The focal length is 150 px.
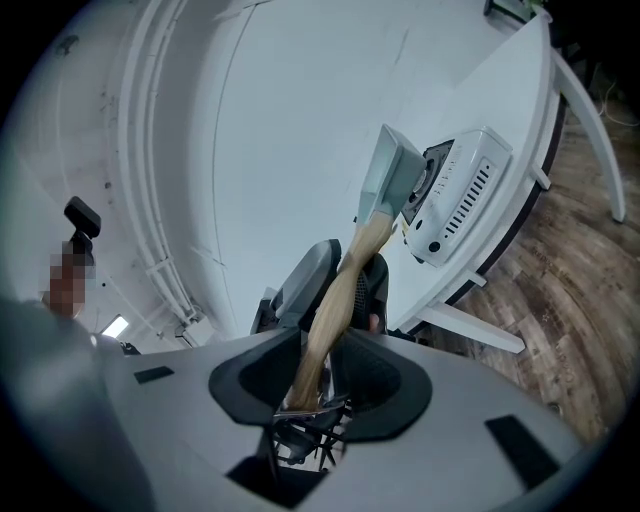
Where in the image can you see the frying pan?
[385,183]

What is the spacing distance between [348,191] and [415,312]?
27.43 inches

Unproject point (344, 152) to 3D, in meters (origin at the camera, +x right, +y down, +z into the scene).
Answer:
(0.124, -0.550, 0.702)

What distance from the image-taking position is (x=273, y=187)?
920mm

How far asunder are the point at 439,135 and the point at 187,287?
3962 mm

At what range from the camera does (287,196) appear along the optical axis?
3.024ft

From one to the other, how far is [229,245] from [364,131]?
1.419m

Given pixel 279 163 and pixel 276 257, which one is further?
pixel 276 257

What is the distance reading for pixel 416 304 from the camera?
1.017 ft

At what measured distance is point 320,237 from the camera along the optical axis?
995 mm

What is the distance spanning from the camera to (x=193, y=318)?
245.2cm

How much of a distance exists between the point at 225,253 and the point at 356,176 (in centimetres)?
141.8

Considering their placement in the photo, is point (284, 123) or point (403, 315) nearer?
point (403, 315)

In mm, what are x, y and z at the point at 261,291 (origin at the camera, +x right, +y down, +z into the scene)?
(-627, 372, 1509)

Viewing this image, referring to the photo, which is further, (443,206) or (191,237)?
(191,237)

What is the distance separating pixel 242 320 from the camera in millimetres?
2098

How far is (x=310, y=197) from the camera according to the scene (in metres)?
0.882

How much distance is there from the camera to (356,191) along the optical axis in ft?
2.576
